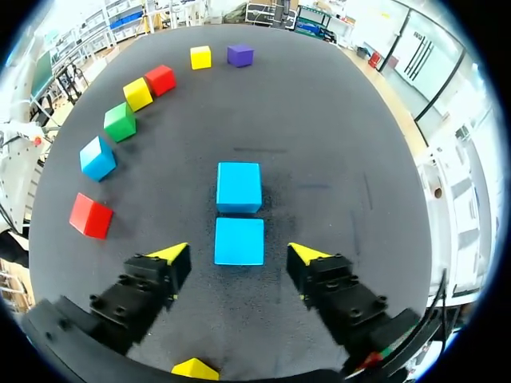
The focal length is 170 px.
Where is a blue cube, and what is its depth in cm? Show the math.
Pixel: (238, 235)
Opposite edges: (214, 241), (262, 242)
Apparent span = √((262 − 214)² + (242 − 241)²) = 48 px
Actual span ≈ 2.9 cm
Distance from the camera = focal length × actual span / apparent span = 170 × 2.9 / 48 = 10.3 cm
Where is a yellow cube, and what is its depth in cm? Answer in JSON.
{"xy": [137, 93], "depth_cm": 15.3}
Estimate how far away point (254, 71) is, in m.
0.214
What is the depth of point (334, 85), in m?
0.224
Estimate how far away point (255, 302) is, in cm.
10.7
